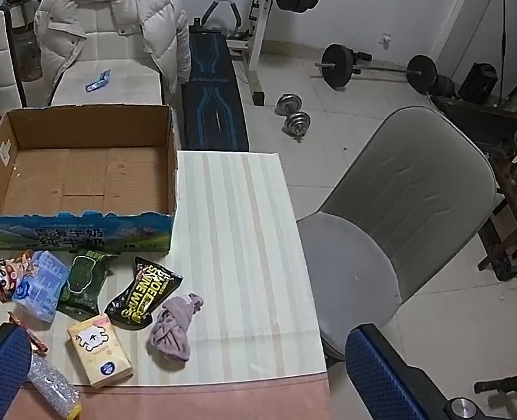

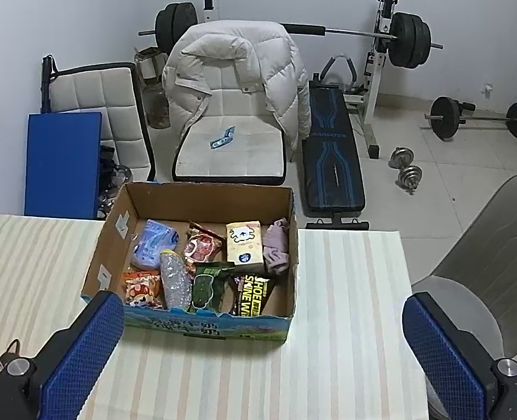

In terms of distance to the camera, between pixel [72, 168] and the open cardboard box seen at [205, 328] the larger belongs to pixel [72, 168].
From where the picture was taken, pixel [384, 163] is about 182.9cm away.
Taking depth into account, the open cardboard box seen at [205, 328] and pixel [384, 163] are 161.6cm apart.
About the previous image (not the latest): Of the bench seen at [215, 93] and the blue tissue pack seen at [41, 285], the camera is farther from the bench.
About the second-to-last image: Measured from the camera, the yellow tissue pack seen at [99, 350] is 45.5cm away.
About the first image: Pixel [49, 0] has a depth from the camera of 108.5cm.
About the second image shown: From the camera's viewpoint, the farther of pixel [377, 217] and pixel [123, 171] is pixel [377, 217].
